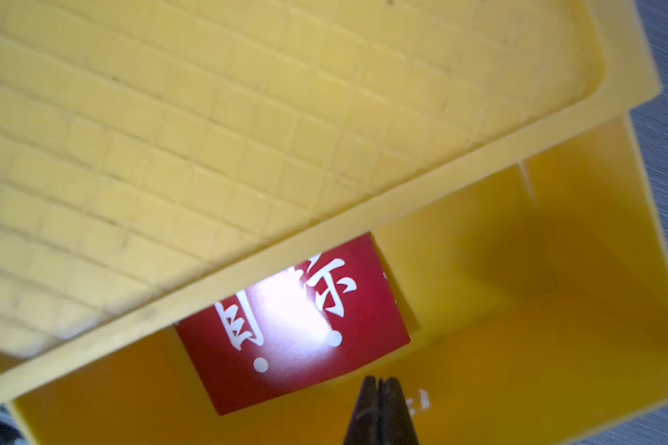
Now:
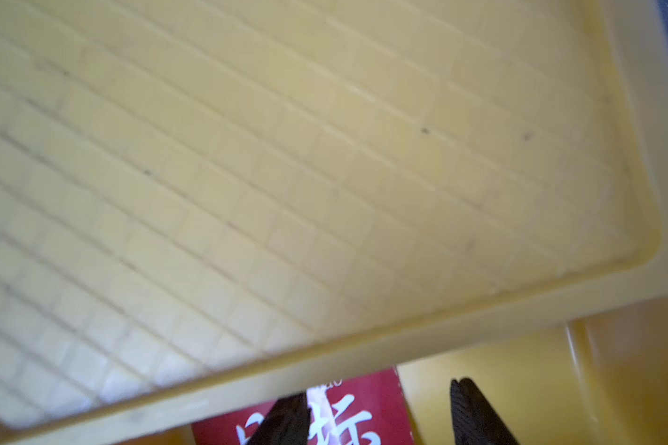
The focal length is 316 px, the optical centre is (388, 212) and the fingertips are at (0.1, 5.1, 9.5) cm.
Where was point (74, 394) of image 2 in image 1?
[80, 311]
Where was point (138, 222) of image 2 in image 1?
[115, 131]
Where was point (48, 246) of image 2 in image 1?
[20, 170]
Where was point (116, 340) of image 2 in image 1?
[114, 252]
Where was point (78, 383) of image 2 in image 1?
[81, 301]
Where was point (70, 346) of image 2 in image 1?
[65, 266]
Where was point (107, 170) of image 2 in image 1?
[71, 82]
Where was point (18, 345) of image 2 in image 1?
[7, 275]
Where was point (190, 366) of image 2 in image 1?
[193, 264]
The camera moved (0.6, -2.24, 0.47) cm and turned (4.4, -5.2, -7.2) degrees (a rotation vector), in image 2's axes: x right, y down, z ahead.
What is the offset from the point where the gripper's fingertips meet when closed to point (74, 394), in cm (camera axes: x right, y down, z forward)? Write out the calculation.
Match in image 1: (80, 311)
Lens distortion: small
Corrected for the turn = (80, 311) rotated by (-4.4, 5.2, 7.2) degrees = (115, 293)
Shift in y = 293 - 394 = -101 px
Pixels from centre = 293 - 212 = 81 px
Depth = (focal length · move down - pixels from centre · move ahead) / shift = (316 · (-2.24) - 81 · 0.47) / (-101) = (-707.84 - 38.07) / (-101) = -745.91 / (-101) = 7.4 cm
Right of the camera ≈ -7.3 cm
Down from the camera ≈ 4.0 cm
From the fingertips = (right, down, depth) - fingertips = (-7.3, 4.0, 7.4) - (0.1, 5.1, 9.5) = (-7.4, -1.1, -2.1) cm
Between the fingers? no
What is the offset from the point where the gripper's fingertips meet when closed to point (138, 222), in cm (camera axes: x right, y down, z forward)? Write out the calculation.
Match in image 1: (115, 131)
Lens distortion: small
Corrected for the turn = (115, 131) rotated by (-4.4, 5.2, 7.2) degrees = (176, 132)
Shift in y = 132 - 222 = -90 px
Pixels from centre = 132 - 212 = -80 px
Depth = (focal length · move down - pixels from centre · move ahead) / shift = (316 · (-2.24) - (-80) · 0.47) / (-90) = (-707.84 - (-37.6)) / (-90) = -670.24 / (-90) = 7.4 cm
Right of the camera = (x - centre x) · depth / focal length = (138 - 388) · 7.4 / 316 = -5.9 cm
Down from the camera = (y - centre y) · depth / focal length = (222 - 212) · 7.4 / 316 = 0.2 cm
From the fingertips = (right, down, depth) - fingertips = (-5.9, 0.2, 7.4) - (0.1, 5.1, 9.5) = (-6.0, -4.9, -2.1) cm
Between the fingers? no
